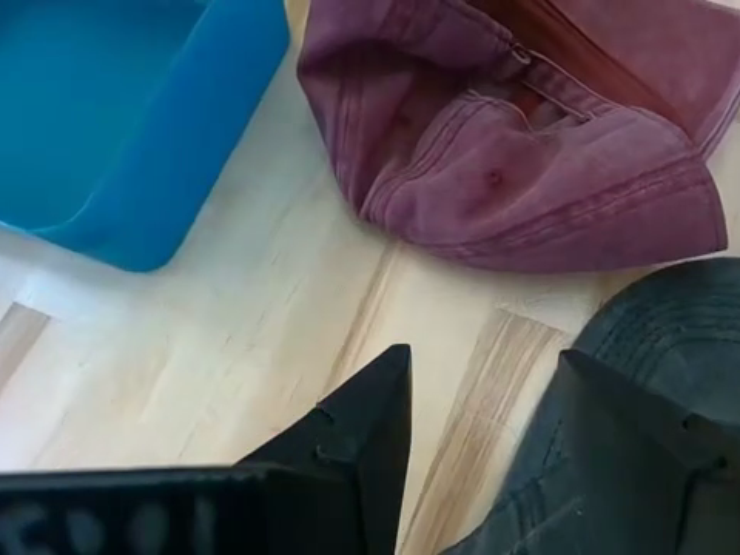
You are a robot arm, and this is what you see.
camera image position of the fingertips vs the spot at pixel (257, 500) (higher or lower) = higher
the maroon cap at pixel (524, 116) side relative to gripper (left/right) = right
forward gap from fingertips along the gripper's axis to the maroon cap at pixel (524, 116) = 15.3 centimeters
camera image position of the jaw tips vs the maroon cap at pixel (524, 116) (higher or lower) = lower
